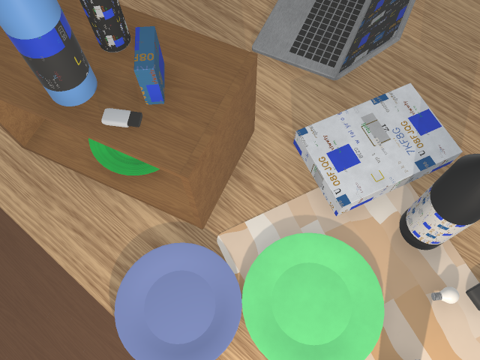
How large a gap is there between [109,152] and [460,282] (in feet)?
2.39

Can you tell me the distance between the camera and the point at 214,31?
1.06 m

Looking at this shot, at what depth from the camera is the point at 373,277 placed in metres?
0.80

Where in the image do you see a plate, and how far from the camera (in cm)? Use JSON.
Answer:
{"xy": [313, 301], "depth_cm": 79.5}

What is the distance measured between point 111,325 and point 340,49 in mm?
1148

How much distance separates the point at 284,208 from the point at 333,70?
1.156ft

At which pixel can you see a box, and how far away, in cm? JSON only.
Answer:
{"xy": [375, 148], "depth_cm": 86.4}

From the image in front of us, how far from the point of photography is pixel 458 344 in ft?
2.52

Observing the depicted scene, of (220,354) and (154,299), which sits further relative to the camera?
(154,299)

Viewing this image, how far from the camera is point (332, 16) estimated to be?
105.8cm

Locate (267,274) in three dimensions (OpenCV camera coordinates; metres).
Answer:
(0.051, 0.175, 0.809)

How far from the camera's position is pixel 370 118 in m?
0.89

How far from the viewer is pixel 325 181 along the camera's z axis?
33.11 inches

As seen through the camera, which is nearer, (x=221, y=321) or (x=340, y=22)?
(x=221, y=321)

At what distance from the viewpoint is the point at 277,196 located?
0.88 metres

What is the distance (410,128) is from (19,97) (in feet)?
2.36

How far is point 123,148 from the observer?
649 millimetres

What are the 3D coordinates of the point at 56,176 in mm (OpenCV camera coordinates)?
(-381, -7, 906)

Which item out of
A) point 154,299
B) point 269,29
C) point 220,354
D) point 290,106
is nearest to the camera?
point 220,354
